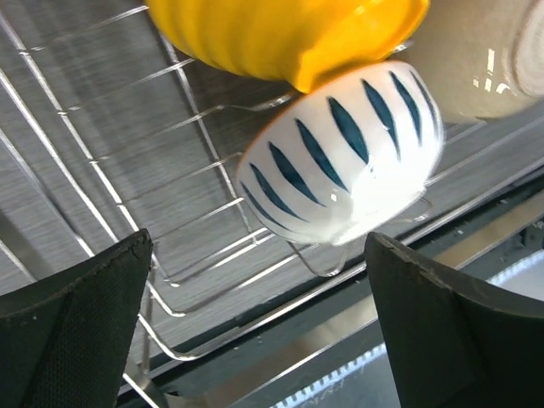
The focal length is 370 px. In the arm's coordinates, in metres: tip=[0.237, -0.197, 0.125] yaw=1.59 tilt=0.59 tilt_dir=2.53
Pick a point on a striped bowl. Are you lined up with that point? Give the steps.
Striped bowl: pixel (349, 155)
Where the gripper would land: (200, 153)
Gap right in the image: about 0.036 m
Gap up in the image: about 0.029 m
Image right, in the arm's axes = (cos(yaw), sin(yaw)) = (cos(1.59), sin(1.59)) = (-0.019, 1.000)
Image up, in the arm's axes = (-sin(yaw), cos(yaw)) = (-1.000, -0.019)
Move = gap right * image right + gap up * image up = 0.036 * (-0.019, 1.000) + 0.029 * (-1.000, -0.019) = (-0.030, 0.035) m
Goal = tip + move = (0.237, -0.197) + (-0.030, 0.035) = (0.207, -0.162) m
Length of the move = sqrt((-0.030)^2 + 0.035^2) = 0.046 m
Lined up (within 0.02 m)? 0.046 >= 0.02, so no
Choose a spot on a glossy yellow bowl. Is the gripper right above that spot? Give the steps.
Glossy yellow bowl: pixel (301, 22)
Where the gripper would land: (200, 153)
Gap right in the image: about 0.009 m
Gap up in the image: about 0.078 m
Image right, in the arm's axes = (cos(yaw), sin(yaw)) = (cos(1.59), sin(1.59)) = (-0.019, 1.000)
Image up, in the arm's axes = (-sin(yaw), cos(yaw)) = (-1.000, -0.019)
Move = gap right * image right + gap up * image up = 0.009 * (-0.019, 1.000) + 0.078 * (-1.000, -0.019) = (-0.078, 0.008) m
Goal = tip + move = (0.237, -0.197) + (-0.078, 0.008) = (0.159, -0.189) m
Length of the move = sqrt((-0.078)^2 + 0.008^2) = 0.078 m
Lined up (within 0.02 m)? 0.078 >= 0.02, so no
